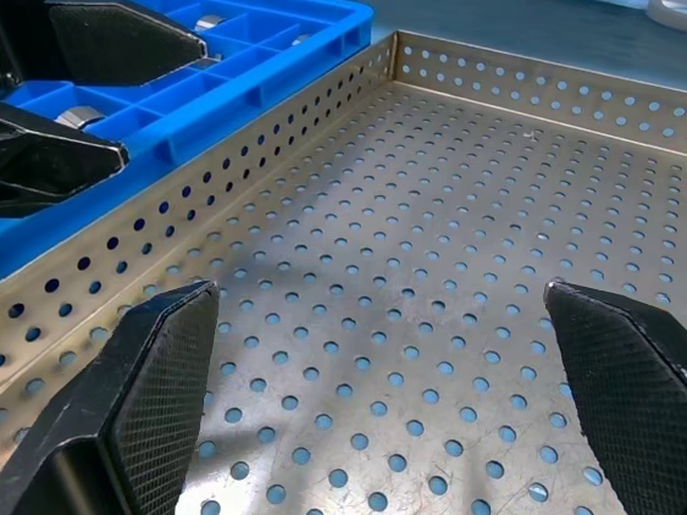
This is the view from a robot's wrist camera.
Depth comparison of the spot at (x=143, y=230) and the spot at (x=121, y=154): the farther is the spot at (x=143, y=230).
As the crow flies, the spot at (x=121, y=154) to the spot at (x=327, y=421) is 12 centimeters.
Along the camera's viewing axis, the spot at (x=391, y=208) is 28 centimeters out.
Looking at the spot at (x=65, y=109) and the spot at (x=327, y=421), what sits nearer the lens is the spot at (x=327, y=421).
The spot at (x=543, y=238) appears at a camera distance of 26 centimeters.
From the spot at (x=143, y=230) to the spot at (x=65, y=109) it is 13 centimeters.
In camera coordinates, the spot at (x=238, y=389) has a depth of 19 centimeters.
